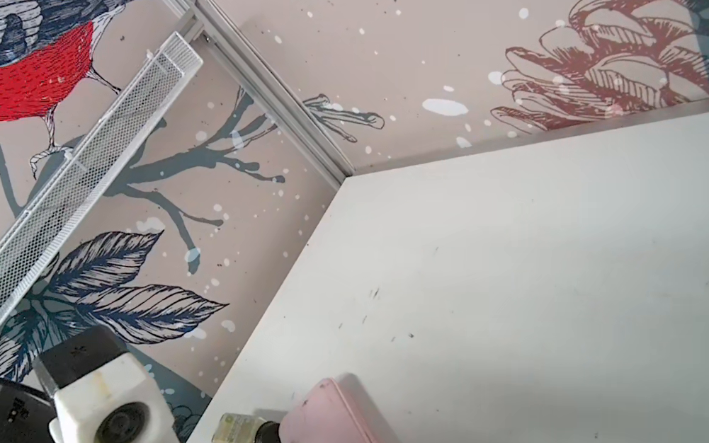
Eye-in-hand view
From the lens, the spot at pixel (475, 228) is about 578 mm away.
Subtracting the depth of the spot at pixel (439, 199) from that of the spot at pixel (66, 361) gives -503 mm.
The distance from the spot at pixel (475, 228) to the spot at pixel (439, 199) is 92 mm.
